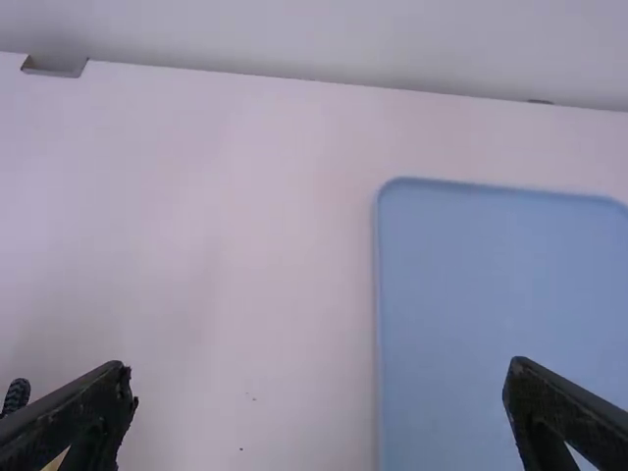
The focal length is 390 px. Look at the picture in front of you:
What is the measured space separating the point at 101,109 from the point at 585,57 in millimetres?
530

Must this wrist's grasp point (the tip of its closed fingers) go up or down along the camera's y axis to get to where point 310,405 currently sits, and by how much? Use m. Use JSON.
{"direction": "down", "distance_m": 0.087}

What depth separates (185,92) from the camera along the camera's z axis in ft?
1.383

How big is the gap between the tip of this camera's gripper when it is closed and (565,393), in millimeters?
52

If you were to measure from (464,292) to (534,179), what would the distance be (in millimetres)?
164

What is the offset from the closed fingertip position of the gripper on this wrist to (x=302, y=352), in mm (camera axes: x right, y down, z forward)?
(-10, 53, 204)

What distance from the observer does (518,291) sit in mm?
336

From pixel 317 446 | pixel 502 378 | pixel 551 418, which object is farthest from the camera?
pixel 502 378

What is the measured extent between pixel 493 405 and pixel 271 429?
0.167m

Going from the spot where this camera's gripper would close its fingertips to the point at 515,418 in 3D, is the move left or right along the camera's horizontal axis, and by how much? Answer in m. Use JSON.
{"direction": "right", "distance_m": 0.046}

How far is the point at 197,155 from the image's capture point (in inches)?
15.01

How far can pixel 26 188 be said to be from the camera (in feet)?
1.144

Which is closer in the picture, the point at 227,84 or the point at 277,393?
the point at 277,393

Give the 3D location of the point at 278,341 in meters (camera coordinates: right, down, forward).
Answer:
(-0.029, 0.080, 0.302)

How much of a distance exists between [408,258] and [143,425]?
244mm

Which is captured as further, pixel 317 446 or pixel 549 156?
pixel 549 156

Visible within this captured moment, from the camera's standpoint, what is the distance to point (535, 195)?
1.266ft

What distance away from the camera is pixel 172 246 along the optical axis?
0.333 m

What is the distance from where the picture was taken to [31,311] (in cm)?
29.8

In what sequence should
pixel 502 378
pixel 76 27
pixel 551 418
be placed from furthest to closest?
pixel 76 27
pixel 502 378
pixel 551 418

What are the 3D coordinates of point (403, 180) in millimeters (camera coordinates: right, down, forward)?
(86, -58, 375)

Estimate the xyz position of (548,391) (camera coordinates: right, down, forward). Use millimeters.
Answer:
(47, 31, 77)

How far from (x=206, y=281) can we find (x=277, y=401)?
0.112 meters

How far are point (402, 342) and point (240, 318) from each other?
0.131 meters

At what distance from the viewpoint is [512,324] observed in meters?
0.321

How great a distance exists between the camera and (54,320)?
29.6cm

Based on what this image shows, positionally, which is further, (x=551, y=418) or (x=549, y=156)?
(x=549, y=156)
